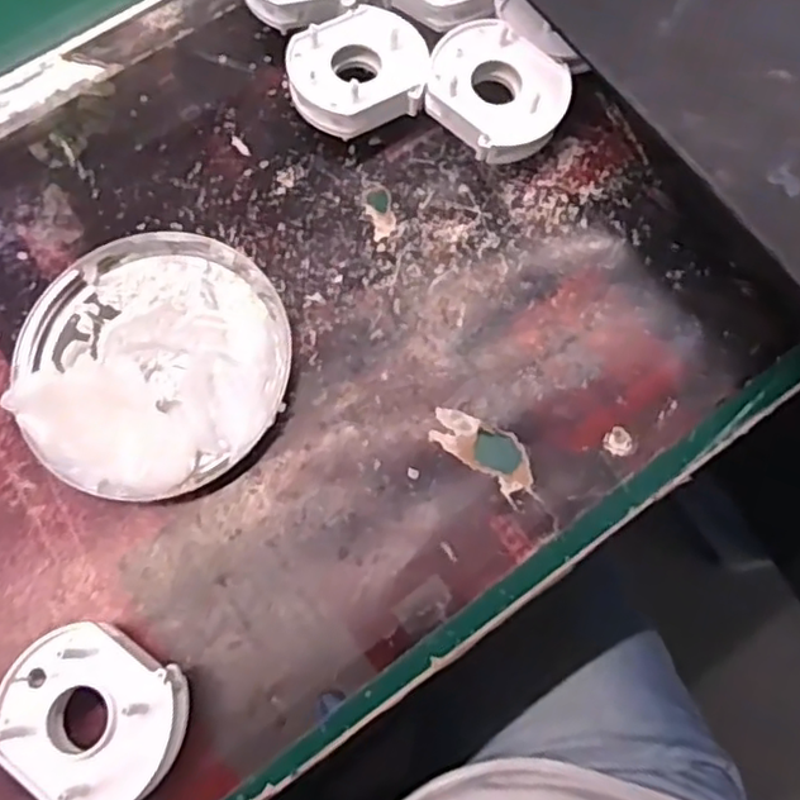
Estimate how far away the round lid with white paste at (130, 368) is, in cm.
36.0
